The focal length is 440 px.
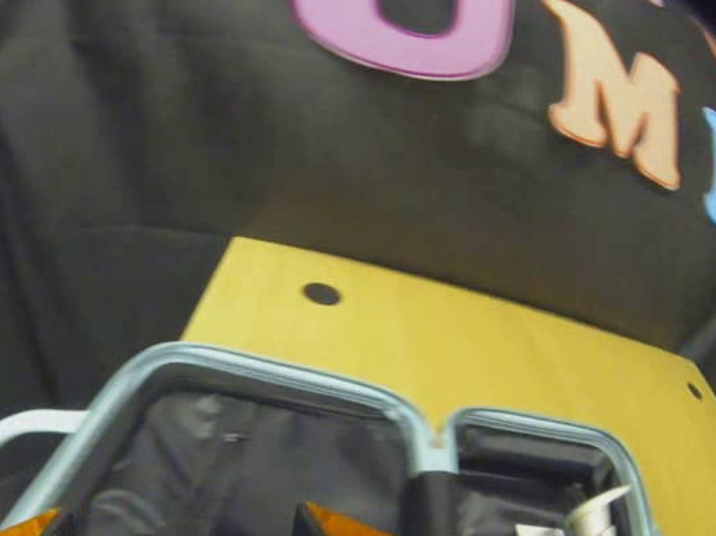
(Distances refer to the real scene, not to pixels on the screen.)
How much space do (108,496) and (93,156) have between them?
0.563 meters

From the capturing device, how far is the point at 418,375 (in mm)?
488

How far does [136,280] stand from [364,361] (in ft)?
1.421

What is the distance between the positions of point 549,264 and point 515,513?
50.9cm

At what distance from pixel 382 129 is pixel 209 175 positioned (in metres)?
0.271

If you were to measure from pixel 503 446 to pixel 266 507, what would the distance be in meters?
0.210

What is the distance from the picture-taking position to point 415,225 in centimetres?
68.4

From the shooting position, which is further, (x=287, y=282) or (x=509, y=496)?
(x=287, y=282)

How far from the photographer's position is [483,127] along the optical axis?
59.5 cm

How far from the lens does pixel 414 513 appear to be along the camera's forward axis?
0.759ft

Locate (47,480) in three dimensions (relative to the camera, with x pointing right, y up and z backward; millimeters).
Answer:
(-156, -128, -156)

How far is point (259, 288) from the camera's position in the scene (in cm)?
56.2

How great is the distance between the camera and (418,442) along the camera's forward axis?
289mm

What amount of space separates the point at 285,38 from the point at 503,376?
22.59 inches

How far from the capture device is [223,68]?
0.535 meters

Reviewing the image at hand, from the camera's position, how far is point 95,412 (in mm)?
215

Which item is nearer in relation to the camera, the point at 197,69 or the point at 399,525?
the point at 399,525

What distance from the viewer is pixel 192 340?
0.421 metres

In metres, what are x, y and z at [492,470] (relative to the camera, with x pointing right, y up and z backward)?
(0.137, -0.187, -0.336)

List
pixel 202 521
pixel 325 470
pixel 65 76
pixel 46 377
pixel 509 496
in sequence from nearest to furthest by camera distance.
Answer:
1. pixel 202 521
2. pixel 325 470
3. pixel 509 496
4. pixel 65 76
5. pixel 46 377

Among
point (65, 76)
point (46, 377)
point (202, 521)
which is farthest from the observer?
point (46, 377)

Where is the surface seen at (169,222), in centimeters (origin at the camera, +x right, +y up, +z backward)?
(-29.4, 8.9, -63.8)

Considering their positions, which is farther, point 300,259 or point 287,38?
point 300,259
